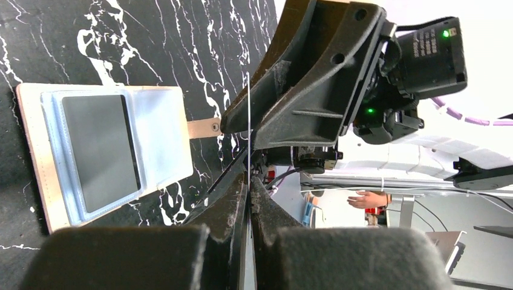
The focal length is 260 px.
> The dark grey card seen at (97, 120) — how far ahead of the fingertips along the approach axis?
Around 6.1 centimeters to go.
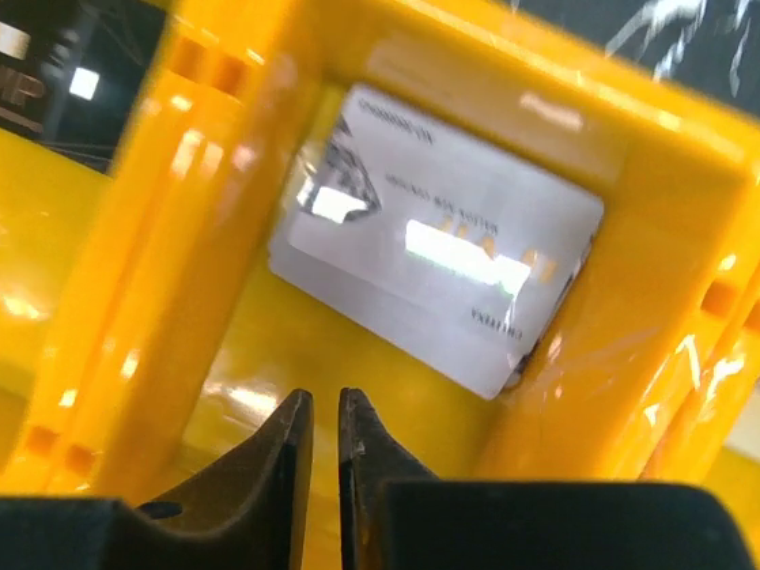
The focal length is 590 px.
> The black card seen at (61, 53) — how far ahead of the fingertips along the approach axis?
Around 10.6 centimeters to go.
